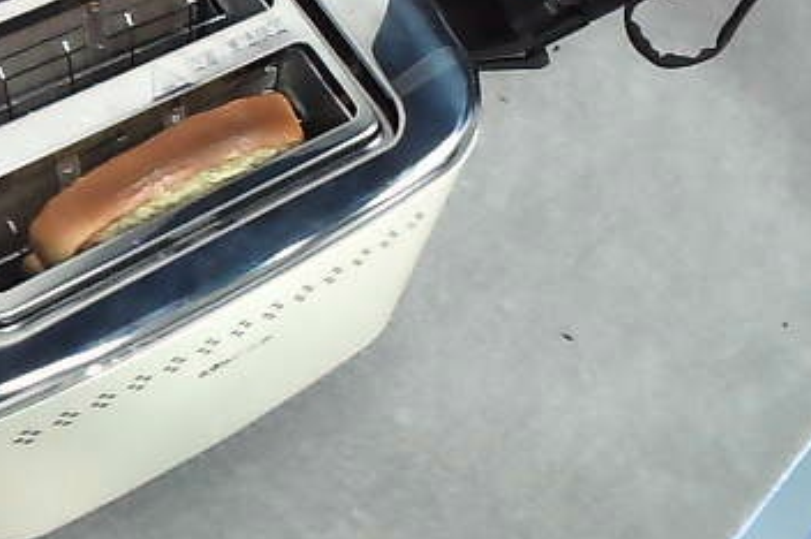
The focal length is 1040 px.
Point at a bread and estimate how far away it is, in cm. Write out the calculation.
Location: (224, 141)
Opposite edges: (31, 238), (291, 108)
Apparent size = √((291 − 31)² + (238 − 108)²) = 291 px
Actual size ≈ 9.7 cm
Depth = focal length × actual size / apparent size = 1040 × 9.7 / 291 = 34.7 cm
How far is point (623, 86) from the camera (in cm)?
62.1
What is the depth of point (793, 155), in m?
0.622
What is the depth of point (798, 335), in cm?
57.7
